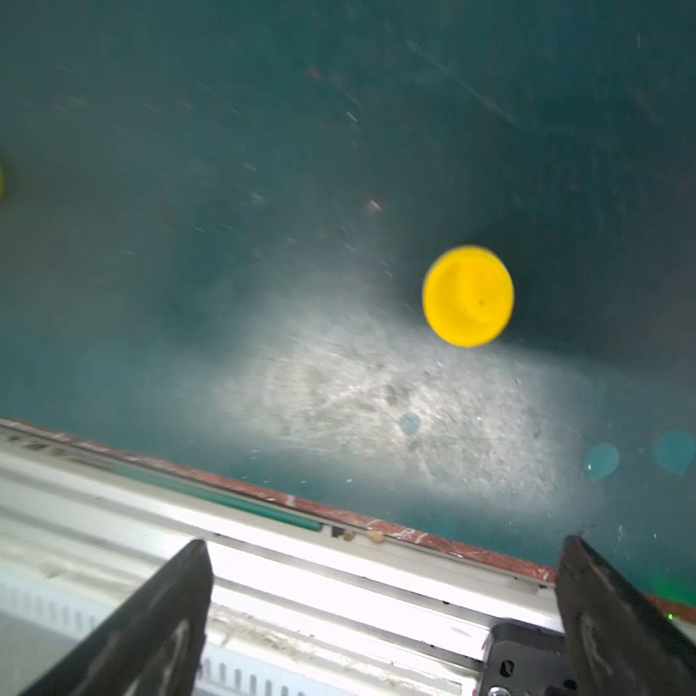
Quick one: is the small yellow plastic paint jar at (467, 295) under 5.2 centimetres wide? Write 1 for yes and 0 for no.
1

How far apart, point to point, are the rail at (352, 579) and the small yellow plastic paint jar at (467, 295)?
16.6 centimetres

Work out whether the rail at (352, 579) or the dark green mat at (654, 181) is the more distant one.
The rail

